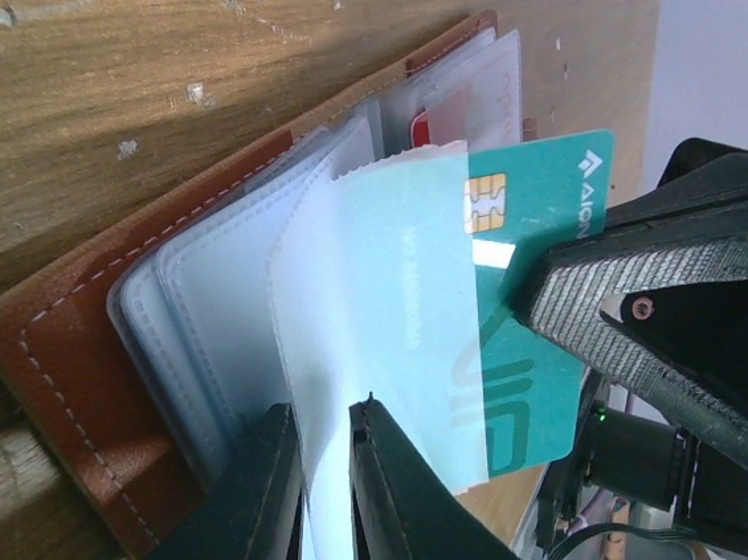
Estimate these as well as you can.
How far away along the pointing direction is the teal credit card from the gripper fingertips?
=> approx. 23 mm
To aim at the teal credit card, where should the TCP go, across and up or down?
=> right by 40 mm and up by 38 mm
